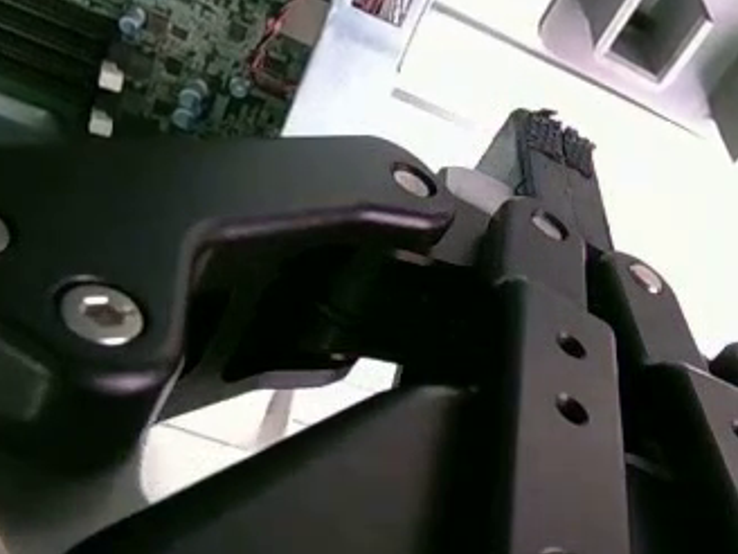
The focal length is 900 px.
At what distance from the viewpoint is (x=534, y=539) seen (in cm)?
7.0

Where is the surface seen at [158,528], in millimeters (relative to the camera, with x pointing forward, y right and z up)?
(67, -15, -19)

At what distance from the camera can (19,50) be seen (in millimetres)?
347

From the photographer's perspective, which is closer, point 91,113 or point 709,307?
point 91,113

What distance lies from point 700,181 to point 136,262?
0.332 meters

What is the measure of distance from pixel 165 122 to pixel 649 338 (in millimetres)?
274

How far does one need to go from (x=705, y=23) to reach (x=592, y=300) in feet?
0.641

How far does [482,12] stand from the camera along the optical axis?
0.338 m

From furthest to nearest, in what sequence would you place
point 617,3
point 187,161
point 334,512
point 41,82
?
point 41,82, point 617,3, point 187,161, point 334,512

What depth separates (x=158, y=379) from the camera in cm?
7.6

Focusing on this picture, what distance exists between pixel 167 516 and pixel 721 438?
6.1cm

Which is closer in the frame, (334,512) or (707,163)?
(334,512)

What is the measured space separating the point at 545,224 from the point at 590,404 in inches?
1.79

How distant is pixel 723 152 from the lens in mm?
362

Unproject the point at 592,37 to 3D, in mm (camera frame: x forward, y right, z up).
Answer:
(308, 78, 83)

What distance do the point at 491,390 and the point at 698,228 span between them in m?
0.324

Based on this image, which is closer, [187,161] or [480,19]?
[187,161]

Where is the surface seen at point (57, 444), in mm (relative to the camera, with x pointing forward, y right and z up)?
(75, -25, -14)

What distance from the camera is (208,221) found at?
3.70 inches

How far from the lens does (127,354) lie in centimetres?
7.4

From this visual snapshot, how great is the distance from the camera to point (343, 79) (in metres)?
0.178

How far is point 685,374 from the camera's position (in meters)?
0.106

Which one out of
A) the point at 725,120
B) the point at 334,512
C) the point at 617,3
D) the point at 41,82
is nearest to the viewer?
the point at 334,512
